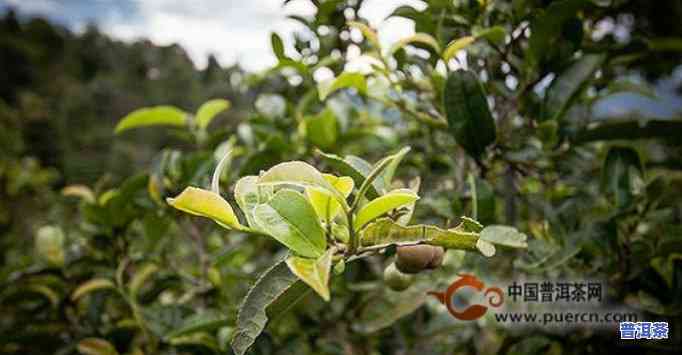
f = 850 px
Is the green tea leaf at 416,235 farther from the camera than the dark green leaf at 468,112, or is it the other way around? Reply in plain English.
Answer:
Depth comparison of the green tea leaf at 416,235 and the dark green leaf at 468,112: the farther is the dark green leaf.
